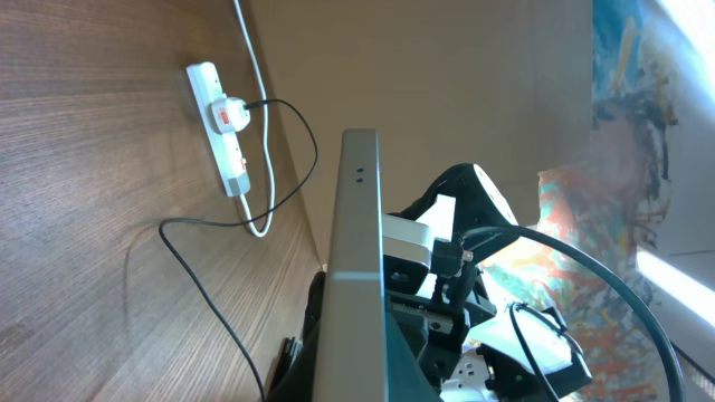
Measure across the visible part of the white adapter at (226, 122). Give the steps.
Real span ≈ 19.9 cm
Opposite edges: (208, 63), (248, 190)
Apparent span = sqrt((248 - 208)^2 + (190 - 63)^2) = 133 px
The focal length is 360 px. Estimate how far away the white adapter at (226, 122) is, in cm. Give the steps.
Depth = focal length * real span / apparent span = 360 * 19.9 / 133 = 53.9 cm
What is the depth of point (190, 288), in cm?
43.4
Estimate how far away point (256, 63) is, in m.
0.802
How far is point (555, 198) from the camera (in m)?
2.624
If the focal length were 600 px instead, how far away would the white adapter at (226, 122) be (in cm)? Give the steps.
Depth = focal length * real span / apparent span = 600 * 19.9 / 133 = 89.8 cm
